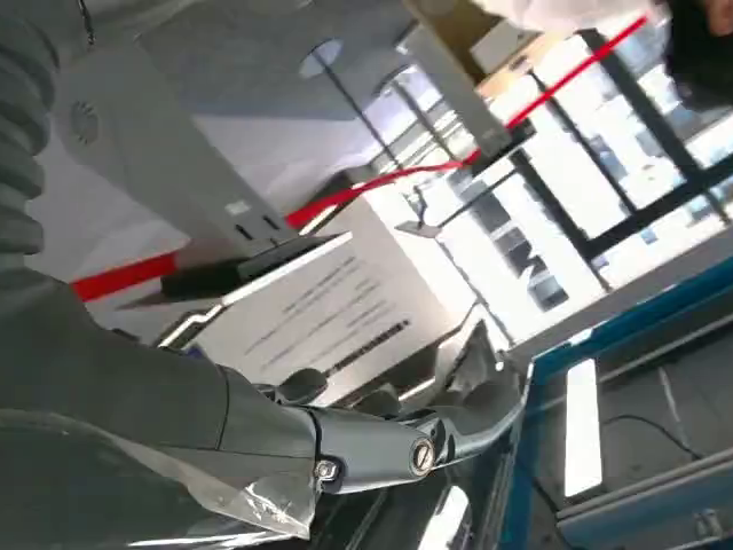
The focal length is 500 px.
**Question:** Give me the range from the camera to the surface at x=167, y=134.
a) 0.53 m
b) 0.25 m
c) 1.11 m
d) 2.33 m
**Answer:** c

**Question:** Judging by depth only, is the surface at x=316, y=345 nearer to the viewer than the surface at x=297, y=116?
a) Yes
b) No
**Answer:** b

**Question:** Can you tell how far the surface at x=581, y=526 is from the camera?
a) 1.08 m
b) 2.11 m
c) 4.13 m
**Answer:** b

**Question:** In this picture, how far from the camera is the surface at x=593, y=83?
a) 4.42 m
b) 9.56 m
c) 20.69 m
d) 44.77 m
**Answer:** a

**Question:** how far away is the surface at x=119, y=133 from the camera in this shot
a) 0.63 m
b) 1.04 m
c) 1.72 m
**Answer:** b

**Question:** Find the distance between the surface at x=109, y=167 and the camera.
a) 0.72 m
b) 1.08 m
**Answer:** b

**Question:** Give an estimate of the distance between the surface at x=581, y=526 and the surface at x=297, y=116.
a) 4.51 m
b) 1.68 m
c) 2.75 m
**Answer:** c

